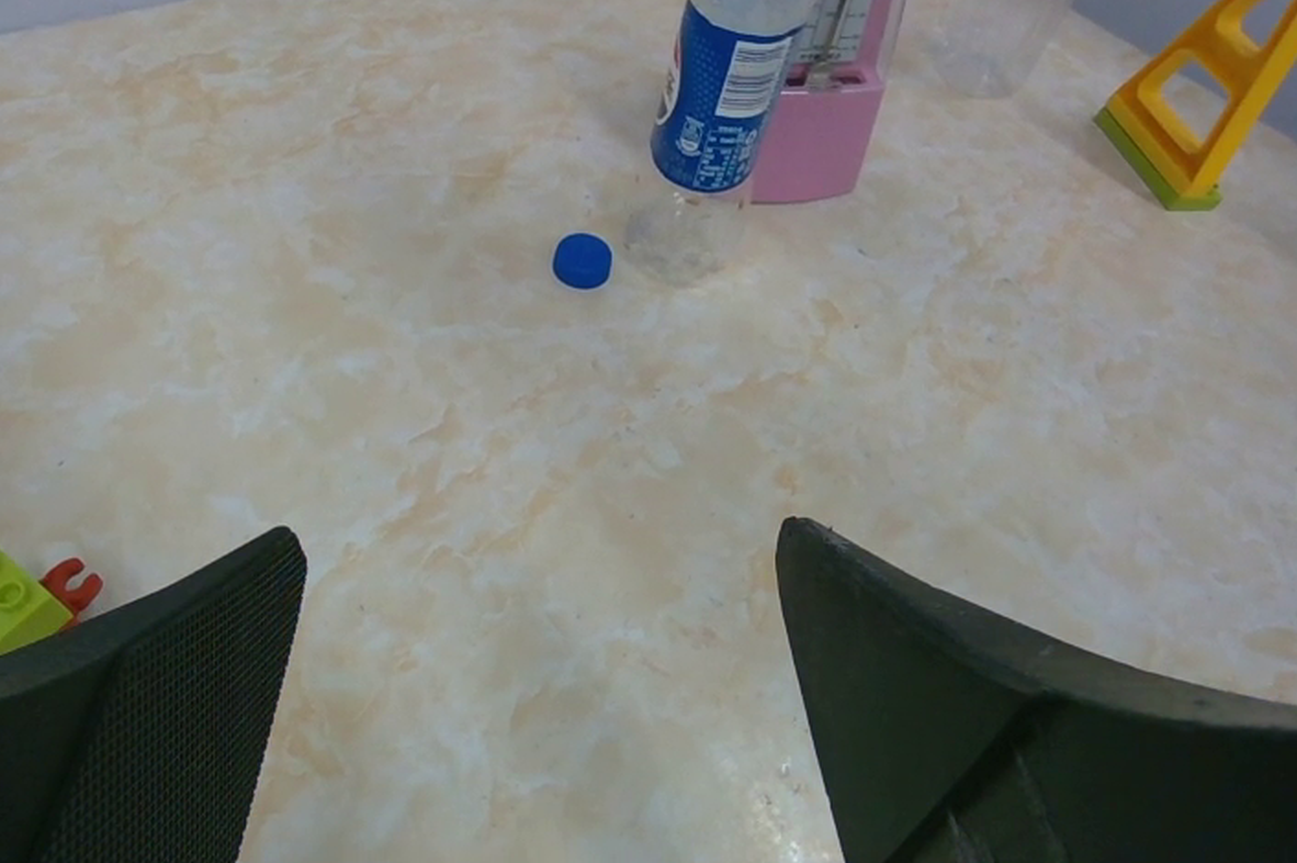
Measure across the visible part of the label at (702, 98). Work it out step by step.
Real size ≈ 4.5 cm
Edge pixels: (666, 89), (767, 116)
Apparent size = sqrt((767 - 666)^2 + (116 - 89)^2) = 105 px
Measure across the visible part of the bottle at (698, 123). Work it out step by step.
Real size ≈ 4.5 cm
Edge pixels: (659, 111), (757, 143)
Apparent size = sqrt((757 - 659)^2 + (143 - 111)^2) = 103 px
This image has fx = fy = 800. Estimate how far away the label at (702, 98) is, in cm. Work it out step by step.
Depth = focal length * real size / apparent size = 800 * 4.5 / 105 = 34.3 cm
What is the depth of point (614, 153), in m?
0.482
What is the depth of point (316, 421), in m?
0.353
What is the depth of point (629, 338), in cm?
39.7
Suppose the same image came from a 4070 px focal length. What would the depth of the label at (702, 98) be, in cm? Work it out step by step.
Depth = focal length * real size / apparent size = 4070 * 4.5 / 105 = 174.4 cm
